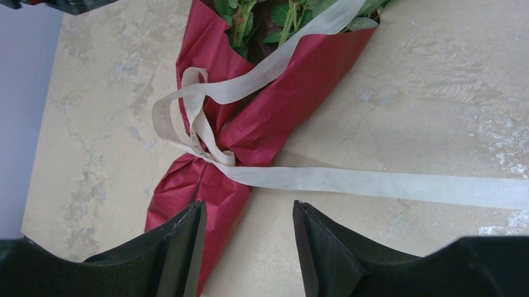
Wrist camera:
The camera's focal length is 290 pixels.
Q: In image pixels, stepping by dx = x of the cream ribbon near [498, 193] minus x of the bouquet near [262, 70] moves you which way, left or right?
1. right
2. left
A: 1. right
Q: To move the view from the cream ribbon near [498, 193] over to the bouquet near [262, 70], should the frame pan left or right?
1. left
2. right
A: 1. left
